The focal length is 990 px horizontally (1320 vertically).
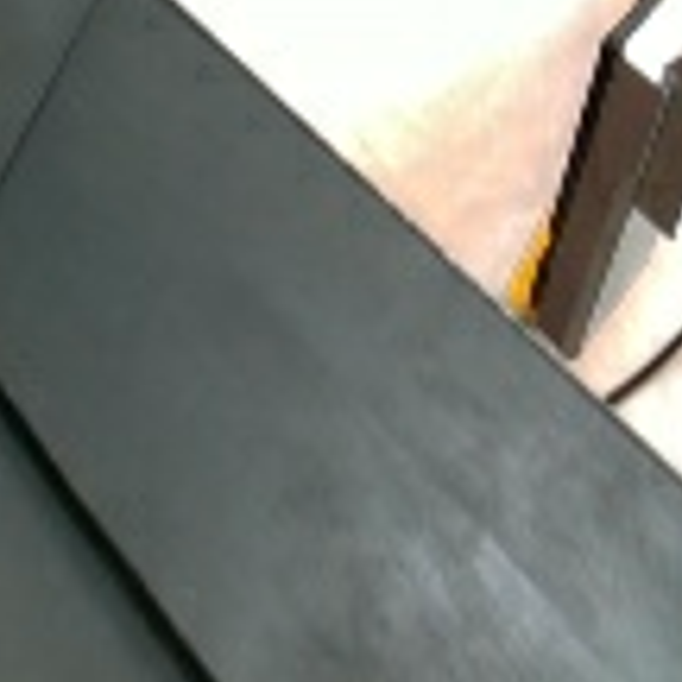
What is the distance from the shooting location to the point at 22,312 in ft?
1.546

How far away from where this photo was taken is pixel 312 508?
435 millimetres

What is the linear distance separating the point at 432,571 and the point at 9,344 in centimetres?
21.1

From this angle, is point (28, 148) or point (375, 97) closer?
point (28, 148)

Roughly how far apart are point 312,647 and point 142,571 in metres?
0.075

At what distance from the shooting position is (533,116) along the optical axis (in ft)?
1.899

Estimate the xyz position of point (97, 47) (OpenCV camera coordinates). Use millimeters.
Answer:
(-142, -129, 562)

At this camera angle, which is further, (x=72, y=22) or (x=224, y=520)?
(x=72, y=22)

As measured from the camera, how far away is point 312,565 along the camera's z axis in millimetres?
423

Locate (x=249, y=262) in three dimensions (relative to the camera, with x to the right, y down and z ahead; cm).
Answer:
(-4.6, -3.0, 49.6)

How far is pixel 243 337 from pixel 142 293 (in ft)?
0.176

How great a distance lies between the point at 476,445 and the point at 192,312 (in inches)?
5.60

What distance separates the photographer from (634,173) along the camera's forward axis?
11.5 cm

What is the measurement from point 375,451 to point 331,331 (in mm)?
54

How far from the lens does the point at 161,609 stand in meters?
0.414

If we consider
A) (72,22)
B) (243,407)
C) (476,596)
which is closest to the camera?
(476,596)

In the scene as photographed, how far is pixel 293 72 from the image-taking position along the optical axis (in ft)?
2.090

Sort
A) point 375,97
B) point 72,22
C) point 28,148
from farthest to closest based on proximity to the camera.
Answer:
point 375,97 > point 72,22 > point 28,148

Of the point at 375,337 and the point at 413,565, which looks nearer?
the point at 413,565

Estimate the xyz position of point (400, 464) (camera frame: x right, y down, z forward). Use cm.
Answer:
(2.6, 4.1, 44.8)

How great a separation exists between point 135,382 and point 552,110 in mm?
273

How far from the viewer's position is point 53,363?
0.460 m

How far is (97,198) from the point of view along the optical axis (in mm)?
508
